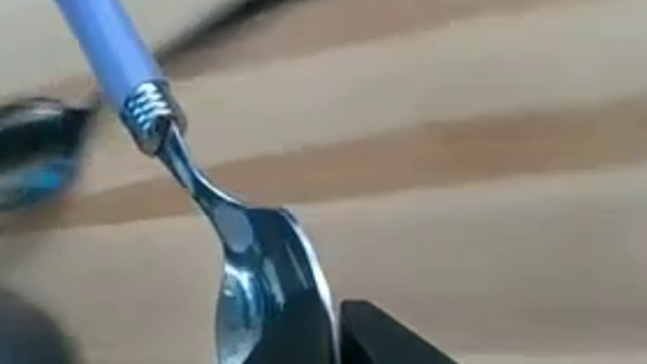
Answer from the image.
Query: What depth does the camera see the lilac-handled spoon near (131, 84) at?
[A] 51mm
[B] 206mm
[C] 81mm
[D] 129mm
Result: [D]
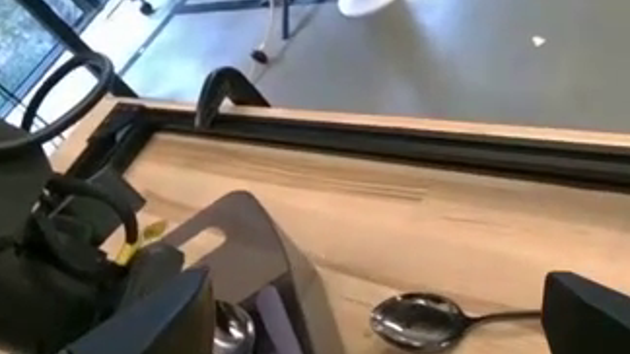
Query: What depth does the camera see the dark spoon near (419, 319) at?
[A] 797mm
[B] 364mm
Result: [B]
